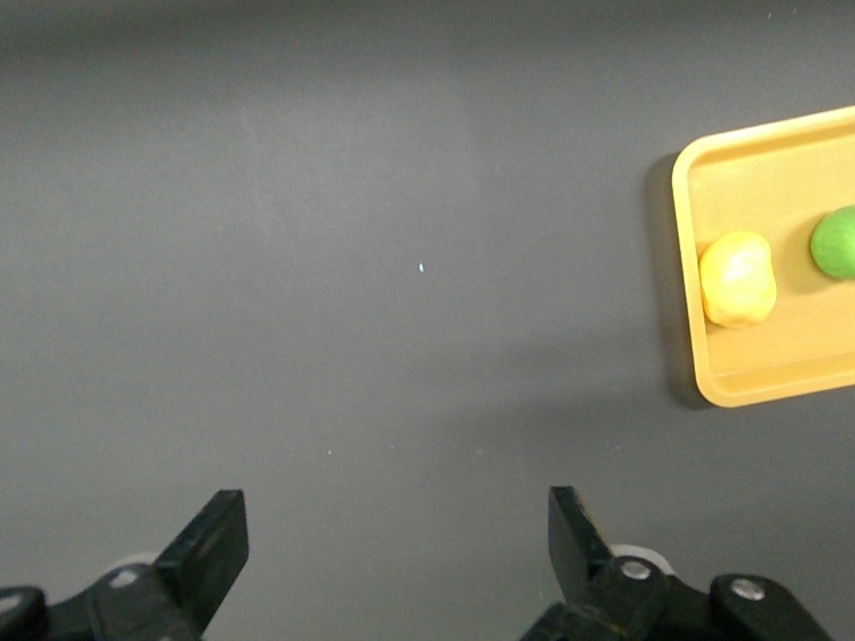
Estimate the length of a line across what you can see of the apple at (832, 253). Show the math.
Real span: about 6.1 cm
Opposite edges: (832, 212), (832, 277)
Apparent span = 277 - 212 = 65 px
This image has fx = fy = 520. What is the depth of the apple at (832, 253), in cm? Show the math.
Distance from the camera = focal length * real span / apparent span = 520 * 6.1 / 65 = 48.8 cm
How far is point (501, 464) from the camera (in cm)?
55.4
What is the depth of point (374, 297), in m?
0.53
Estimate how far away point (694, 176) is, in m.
0.51
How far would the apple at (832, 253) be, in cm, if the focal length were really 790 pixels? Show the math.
Distance from the camera = focal length * real span / apparent span = 790 * 6.1 / 65 = 74.1 cm
